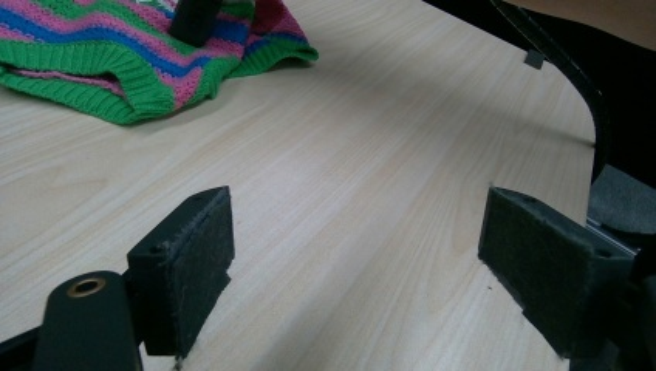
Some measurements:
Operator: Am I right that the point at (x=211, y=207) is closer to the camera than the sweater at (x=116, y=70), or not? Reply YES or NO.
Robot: YES
